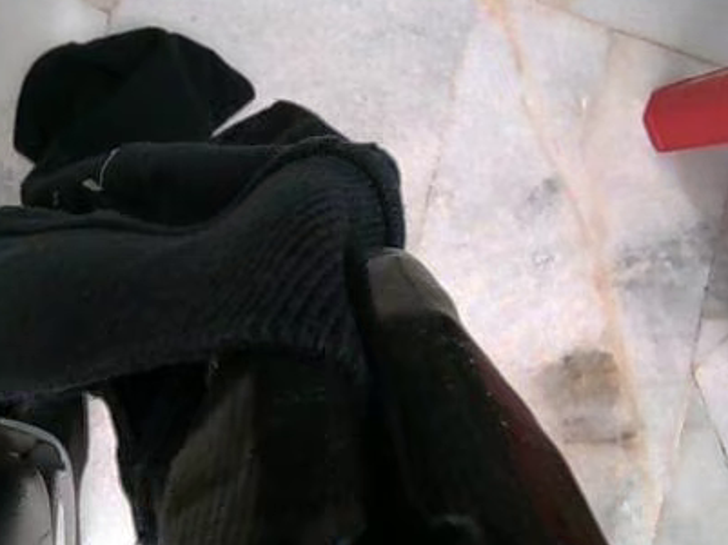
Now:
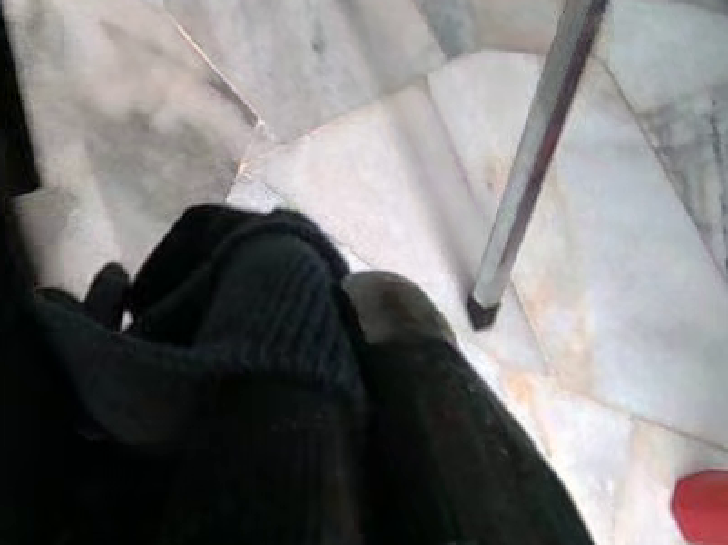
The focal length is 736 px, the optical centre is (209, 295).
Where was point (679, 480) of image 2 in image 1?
[655, 92]
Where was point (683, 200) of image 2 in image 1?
out of view
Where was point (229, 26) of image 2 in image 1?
out of view
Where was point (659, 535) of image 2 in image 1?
[631, 144]
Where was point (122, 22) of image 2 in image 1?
out of view
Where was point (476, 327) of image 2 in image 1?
out of view
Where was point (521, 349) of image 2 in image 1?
out of view
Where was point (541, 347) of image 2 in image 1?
out of view
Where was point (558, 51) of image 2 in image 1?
out of view
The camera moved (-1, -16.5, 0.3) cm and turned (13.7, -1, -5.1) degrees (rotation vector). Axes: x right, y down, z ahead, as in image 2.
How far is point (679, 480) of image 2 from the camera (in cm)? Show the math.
Match in image 1: (655, 92)
Lens distortion: small
Corrected for the turn = (655, 92) rotated by (-13.7, 1, 5.1) degrees = (667, 311)
Parallax in y = 311 - 480 = -169 px
Pixels from centre = 311 - 295 = 16 px
Depth = (focal length · move down - pixels from centre · move ahead) / parallax = (736 · (-16.5) - 16 · 0.3) / (-169) = (-12144 - 4.8) / (-169) = -12148.8 / (-169) = 71.9 cm
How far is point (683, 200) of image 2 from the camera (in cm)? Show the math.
Match in image 1: out of view, so can't triangulate
Estimated depth ≈ 78.8 cm
